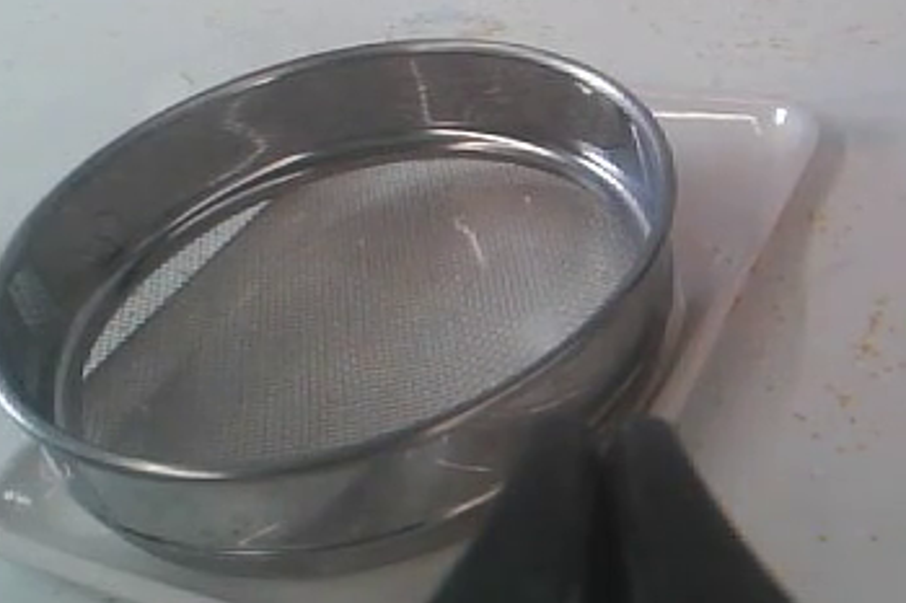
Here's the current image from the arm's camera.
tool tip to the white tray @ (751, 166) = 34.3 cm
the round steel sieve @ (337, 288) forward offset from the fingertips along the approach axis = 29.7 cm
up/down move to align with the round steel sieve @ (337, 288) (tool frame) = 11.5 cm down
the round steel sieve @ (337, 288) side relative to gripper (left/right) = left
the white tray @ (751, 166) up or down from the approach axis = down
